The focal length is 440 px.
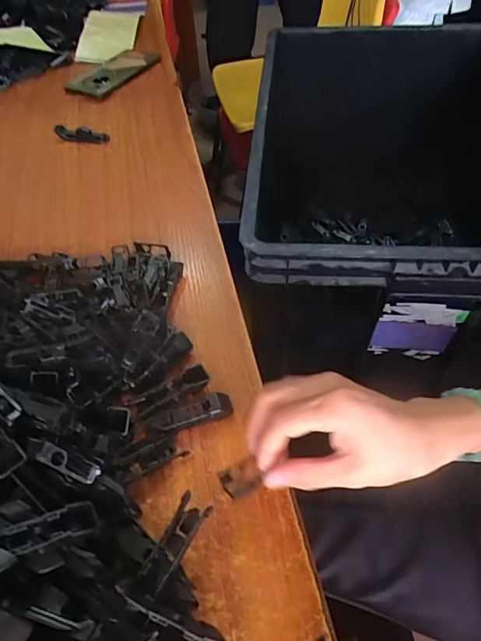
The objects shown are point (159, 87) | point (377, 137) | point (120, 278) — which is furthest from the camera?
point (377, 137)

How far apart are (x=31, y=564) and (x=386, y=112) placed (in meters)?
1.028

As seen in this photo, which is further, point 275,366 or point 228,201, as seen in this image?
point 228,201

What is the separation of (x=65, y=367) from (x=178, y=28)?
149.4 cm

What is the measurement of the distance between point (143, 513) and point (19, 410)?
109 mm

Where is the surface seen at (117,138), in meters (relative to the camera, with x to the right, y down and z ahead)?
(-0.168, -0.248, 0.595)

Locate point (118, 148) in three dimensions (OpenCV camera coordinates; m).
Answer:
(-0.163, -0.231, 0.583)

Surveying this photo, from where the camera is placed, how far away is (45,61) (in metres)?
0.739

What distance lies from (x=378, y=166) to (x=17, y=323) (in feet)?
3.317

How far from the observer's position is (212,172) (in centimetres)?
144.5

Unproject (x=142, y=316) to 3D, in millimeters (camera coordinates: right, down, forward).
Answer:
(-82, -3, 365)

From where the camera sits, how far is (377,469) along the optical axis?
261 millimetres

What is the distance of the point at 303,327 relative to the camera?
538 millimetres

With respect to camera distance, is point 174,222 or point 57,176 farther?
point 57,176

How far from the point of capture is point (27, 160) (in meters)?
0.598

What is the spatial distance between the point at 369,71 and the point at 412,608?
0.880 meters

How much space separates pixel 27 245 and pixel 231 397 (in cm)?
30.2

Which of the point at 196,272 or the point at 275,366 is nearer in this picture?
the point at 196,272

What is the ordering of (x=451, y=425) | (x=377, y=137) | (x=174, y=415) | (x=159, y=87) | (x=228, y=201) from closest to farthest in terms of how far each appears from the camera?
(x=451, y=425)
(x=174, y=415)
(x=159, y=87)
(x=377, y=137)
(x=228, y=201)

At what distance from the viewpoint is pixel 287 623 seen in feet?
0.839

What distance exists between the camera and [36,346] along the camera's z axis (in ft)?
1.015

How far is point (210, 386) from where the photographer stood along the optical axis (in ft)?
1.167

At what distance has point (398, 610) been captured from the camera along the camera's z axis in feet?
1.291
